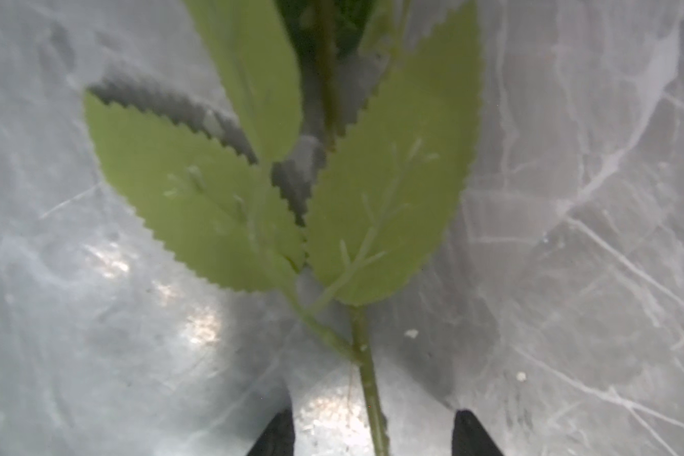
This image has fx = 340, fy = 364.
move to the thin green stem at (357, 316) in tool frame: 0.4 centimetres to the left, 2.8 centimetres up, 1.2 centimetres forward
